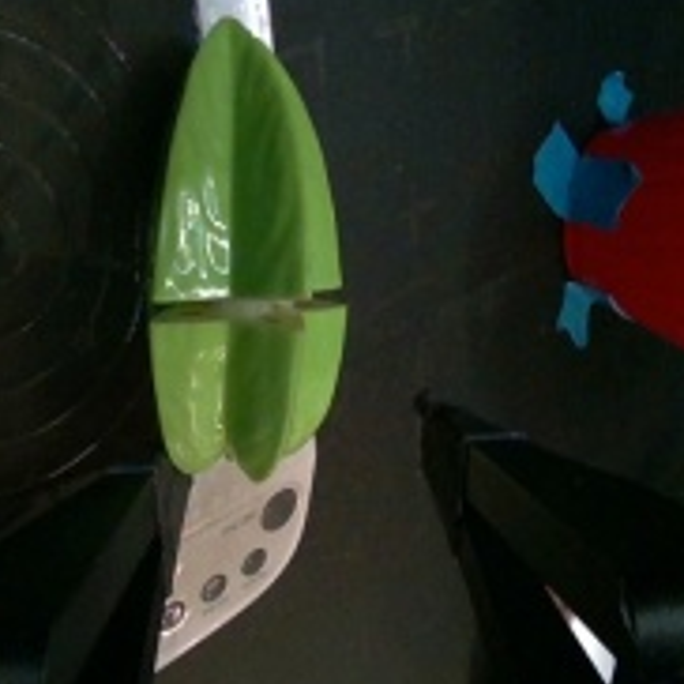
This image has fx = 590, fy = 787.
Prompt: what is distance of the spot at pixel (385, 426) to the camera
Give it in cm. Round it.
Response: I'd say 25 cm.

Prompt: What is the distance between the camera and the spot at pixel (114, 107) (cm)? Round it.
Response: 14 cm, roughly.

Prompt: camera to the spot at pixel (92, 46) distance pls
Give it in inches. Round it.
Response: Somewhere near 5 in.

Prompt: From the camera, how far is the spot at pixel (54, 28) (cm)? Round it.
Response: Roughly 13 cm from the viewpoint.

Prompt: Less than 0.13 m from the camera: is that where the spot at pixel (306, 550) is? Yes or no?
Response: No.

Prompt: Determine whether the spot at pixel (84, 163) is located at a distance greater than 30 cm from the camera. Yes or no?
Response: No.

